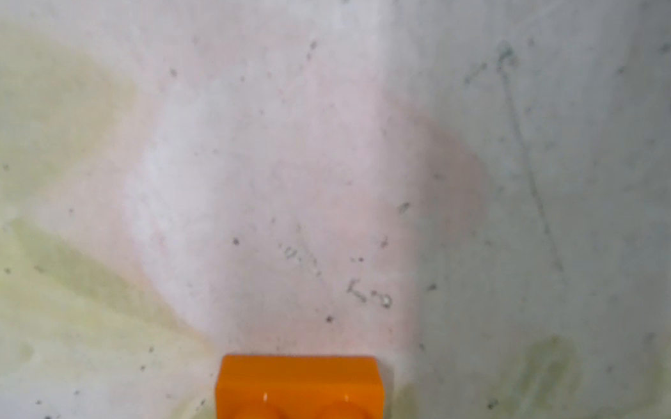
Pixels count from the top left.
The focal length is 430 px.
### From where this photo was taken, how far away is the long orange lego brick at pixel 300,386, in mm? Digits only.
79

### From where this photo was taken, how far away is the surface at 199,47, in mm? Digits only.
71

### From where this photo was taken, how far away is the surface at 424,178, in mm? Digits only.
80

